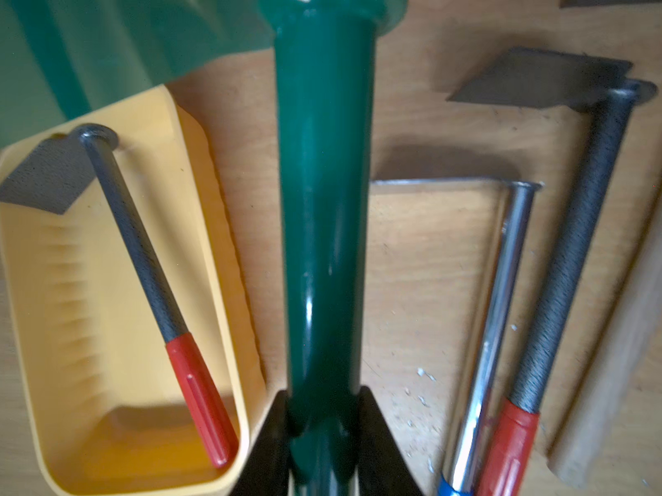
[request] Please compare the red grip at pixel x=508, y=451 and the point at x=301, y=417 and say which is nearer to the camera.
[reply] the point at x=301, y=417
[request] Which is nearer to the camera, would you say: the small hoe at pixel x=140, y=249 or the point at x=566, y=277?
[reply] the point at x=566, y=277
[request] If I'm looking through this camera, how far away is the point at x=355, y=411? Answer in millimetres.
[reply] 72 mm
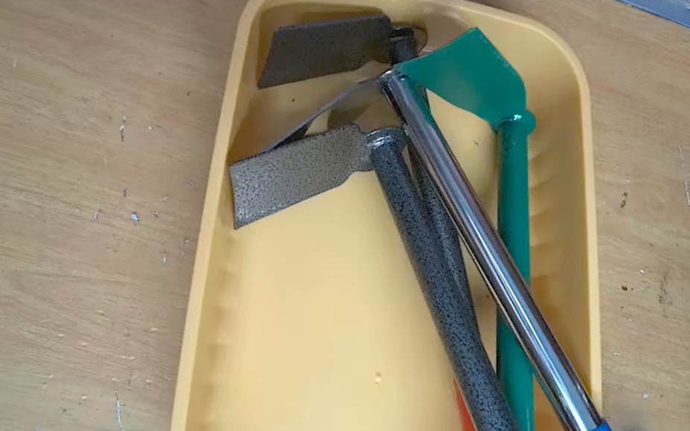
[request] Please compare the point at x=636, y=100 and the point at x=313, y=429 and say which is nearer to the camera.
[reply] the point at x=313, y=429
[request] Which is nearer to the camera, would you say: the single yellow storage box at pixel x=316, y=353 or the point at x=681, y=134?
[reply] the single yellow storage box at pixel x=316, y=353
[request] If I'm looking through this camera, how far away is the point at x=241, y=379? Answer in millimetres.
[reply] 337 mm
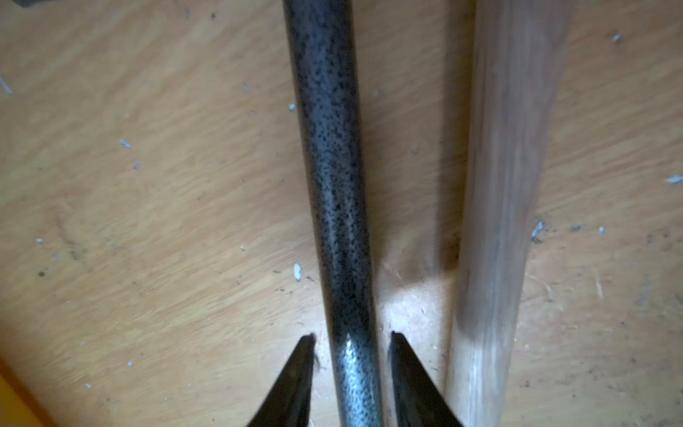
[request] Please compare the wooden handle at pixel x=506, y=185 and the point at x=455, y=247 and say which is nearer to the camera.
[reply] the wooden handle at pixel x=506, y=185
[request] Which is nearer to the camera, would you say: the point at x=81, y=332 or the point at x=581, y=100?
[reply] the point at x=581, y=100
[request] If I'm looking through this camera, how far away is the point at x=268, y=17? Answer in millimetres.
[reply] 97 mm
